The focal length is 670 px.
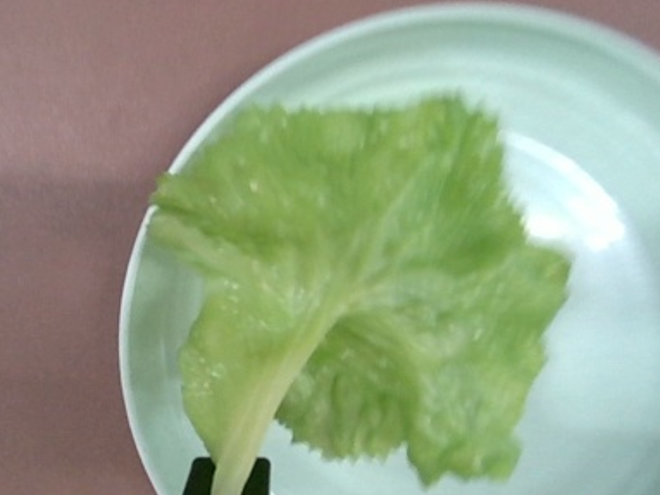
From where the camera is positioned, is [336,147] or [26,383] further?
[26,383]

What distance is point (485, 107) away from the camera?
20.8 centimetres

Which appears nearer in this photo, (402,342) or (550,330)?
(402,342)

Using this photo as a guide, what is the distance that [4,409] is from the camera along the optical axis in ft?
0.738

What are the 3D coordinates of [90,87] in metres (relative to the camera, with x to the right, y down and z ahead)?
(-0.079, -0.053, 0.216)

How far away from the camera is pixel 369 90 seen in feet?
0.661

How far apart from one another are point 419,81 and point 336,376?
3.54 inches

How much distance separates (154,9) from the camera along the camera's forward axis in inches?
8.46

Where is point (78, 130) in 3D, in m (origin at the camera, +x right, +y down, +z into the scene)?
(-0.084, -0.039, 0.218)

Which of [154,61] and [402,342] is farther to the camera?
[154,61]

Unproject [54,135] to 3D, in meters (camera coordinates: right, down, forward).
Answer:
(-0.093, -0.038, 0.218)

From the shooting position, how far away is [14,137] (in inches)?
8.56

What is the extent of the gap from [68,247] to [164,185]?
0.061 m

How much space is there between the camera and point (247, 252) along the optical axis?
17.6cm

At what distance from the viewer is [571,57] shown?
19.7 centimetres

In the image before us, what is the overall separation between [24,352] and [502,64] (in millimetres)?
182

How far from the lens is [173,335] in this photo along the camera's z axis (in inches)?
7.96

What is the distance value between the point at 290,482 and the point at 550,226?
0.386ft

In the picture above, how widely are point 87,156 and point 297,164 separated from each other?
8.0 cm

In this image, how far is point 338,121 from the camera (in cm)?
18.8
